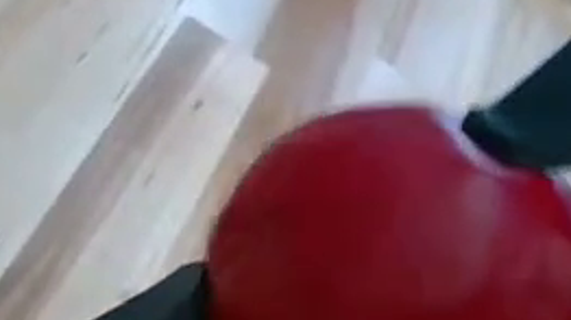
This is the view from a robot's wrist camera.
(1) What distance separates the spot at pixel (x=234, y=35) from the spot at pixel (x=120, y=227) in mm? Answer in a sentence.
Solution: distance from the spot at pixel (x=234, y=35) to the spot at pixel (x=120, y=227) is roughly 112 mm
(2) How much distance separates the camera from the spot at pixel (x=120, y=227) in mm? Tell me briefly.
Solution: The spot at pixel (x=120, y=227) sits 269 mm from the camera.
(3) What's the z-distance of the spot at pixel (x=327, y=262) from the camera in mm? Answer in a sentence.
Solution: In this image, the depth of the spot at pixel (x=327, y=262) is roughly 87 mm.
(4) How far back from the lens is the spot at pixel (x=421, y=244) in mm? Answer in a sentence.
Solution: The distance between the lens and the spot at pixel (x=421, y=244) is 86 mm.
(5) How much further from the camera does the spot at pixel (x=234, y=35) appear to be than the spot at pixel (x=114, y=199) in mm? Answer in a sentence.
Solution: The depth of the spot at pixel (x=234, y=35) exceeds that of the spot at pixel (x=114, y=199) by 62 mm.
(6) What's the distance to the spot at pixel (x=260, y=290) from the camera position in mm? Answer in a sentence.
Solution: Seen from the camera, the spot at pixel (x=260, y=290) lies at a depth of 91 mm.
